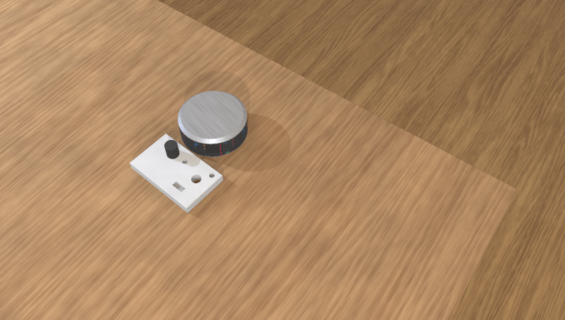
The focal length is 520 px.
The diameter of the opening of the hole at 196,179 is 12 mm.
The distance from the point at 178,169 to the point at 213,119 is 74 mm.
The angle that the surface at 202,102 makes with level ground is 0°.
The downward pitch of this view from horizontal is 55°.
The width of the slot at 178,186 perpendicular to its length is 6 mm.
